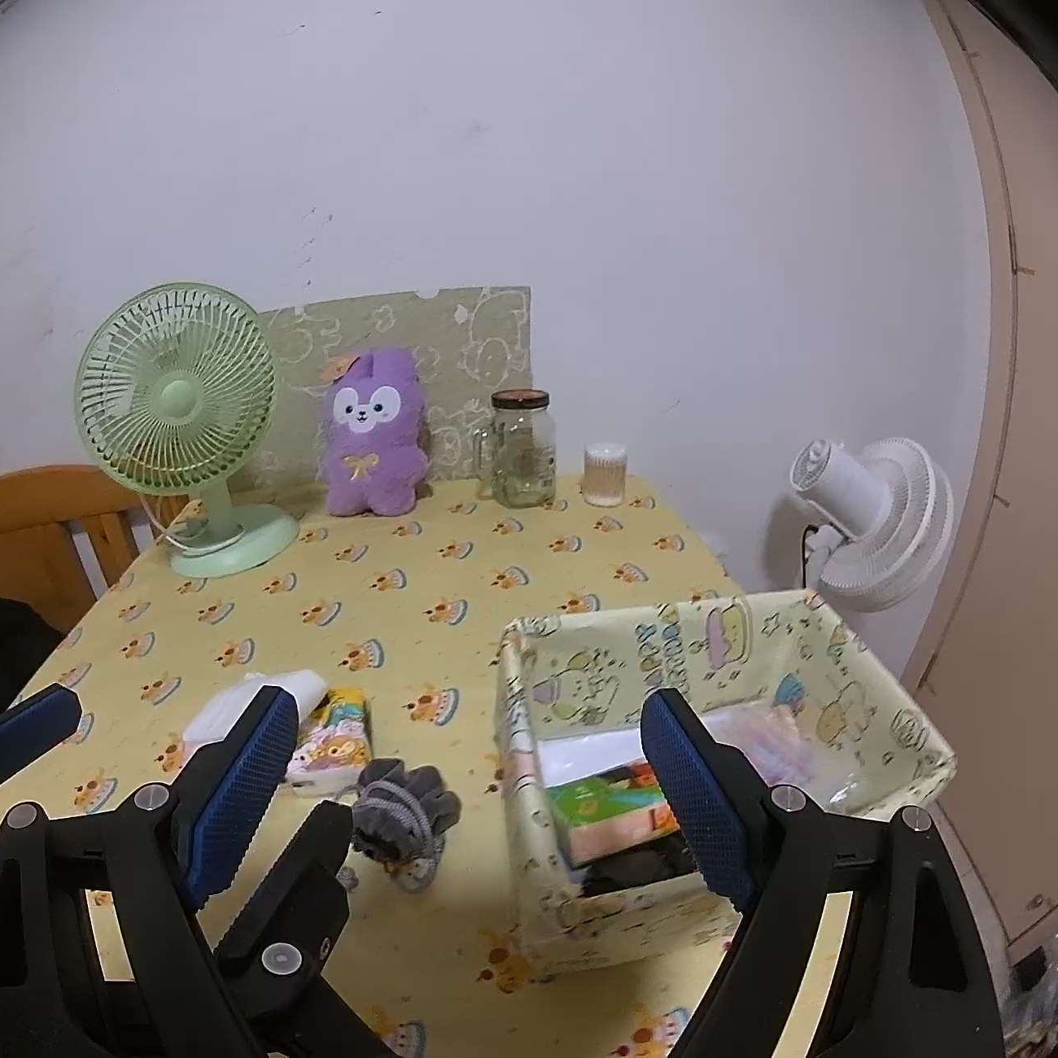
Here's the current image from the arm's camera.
Between saying the cartoon tissue pack is on the photo's right and saying it is on the photo's left, which is accurate, the first or the second? Answer in JSON.
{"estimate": "the second"}

If you listed the objects in the order a Hebrew reader scans a line, which comes last, the white fan or the grey drawstring pouch? Answer in JSON.
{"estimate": "the grey drawstring pouch"}

If you spun the picture half a turn, which of the white fan or the grey drawstring pouch would sit lower in the frame? Answer in JSON.
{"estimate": "the white fan"}

If I tell a helper to swap the purple plush with the white fan, in which direction would they carry the purple plush across the image, left or right? Answer in JSON.
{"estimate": "right"}

Suppose the grey drawstring pouch and the purple plush traded containers that were each made to measure. Which would end up with spare room, the grey drawstring pouch or the purple plush? Answer in JSON.
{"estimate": "the grey drawstring pouch"}

If a claw at its widest opening fit the grey drawstring pouch with no room to spare, could it pick up the purple plush? Answer in JSON.
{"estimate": "no"}

